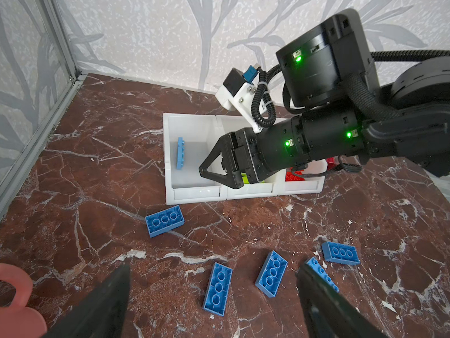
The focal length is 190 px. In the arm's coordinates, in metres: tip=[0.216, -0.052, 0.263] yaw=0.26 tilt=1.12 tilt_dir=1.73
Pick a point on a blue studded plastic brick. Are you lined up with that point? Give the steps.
Blue studded plastic brick: pixel (215, 300)
Where the gripper would land, going straight down: (176, 307)
Error right in the picture ≈ 0.059 m
Error up in the picture ≈ 0.007 m
Picture right, in the arm's axes = (cos(yaw), sin(yaw)) = (cos(0.26), sin(0.26)) = (0.966, 0.257)
Picture up, in the arm's axes = (-sin(yaw), cos(yaw)) = (-0.257, 0.966)
Move = error right * picture right + error up * picture up = 0.059 * (0.966, 0.257) + 0.007 * (-0.257, 0.966) = (0.055, 0.022) m
New position = tip + move = (0.216, -0.052) + (0.055, 0.022) = (0.271, -0.030) m
Length of the move = sqrt(0.055^2 + 0.022^2) = 0.059 m
Lined up (within 0.02 m)? 0.059 >= 0.02, so no
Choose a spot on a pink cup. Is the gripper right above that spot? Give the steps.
Pink cup: pixel (12, 317)
Where the gripper would land, going straight down: (176, 307)
Error right in the picture ≈ -0.186 m
Error up in the picture ≈ -0.012 m
Picture right, in the arm's axes = (cos(yaw), sin(yaw)) = (cos(0.26), sin(0.26)) = (0.966, 0.257)
Picture up, in the arm's axes = (-sin(yaw), cos(yaw)) = (-0.257, 0.966)
Move = error right * picture right + error up * picture up = -0.186 * (0.966, 0.257) + (-0.012) * (-0.257, 0.966) = (-0.177, -0.059) m
New position = tip + move = (0.216, -0.052) + (-0.177, -0.059) = (0.039, -0.111) m
Length of the move = sqrt((-0.177)^2 + (-0.059)^2) = 0.187 m
Lined up (within 0.02 m)? 0.187 >= 0.02, so no
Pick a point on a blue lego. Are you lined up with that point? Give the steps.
Blue lego: pixel (166, 220)
Where the gripper would land, going straight down: (176, 307)
Error right in the picture ≈ -0.033 m
Error up in the picture ≈ 0.126 m
Picture right, in the arm's axes = (cos(yaw), sin(yaw)) = (cos(0.26), sin(0.26)) = (0.966, 0.257)
Picture up, in the arm's axes = (-sin(yaw), cos(yaw)) = (-0.257, 0.966)
Move = error right * picture right + error up * picture up = -0.033 * (0.966, 0.257) + 0.126 * (-0.257, 0.966) = (-0.064, 0.113) m
New position = tip + move = (0.216, -0.052) + (-0.064, 0.113) = (0.152, 0.061) m
Length of the move = sqrt((-0.064)^2 + 0.113^2) = 0.130 m
Lined up (within 0.02 m)? 0.130 >= 0.02, so no
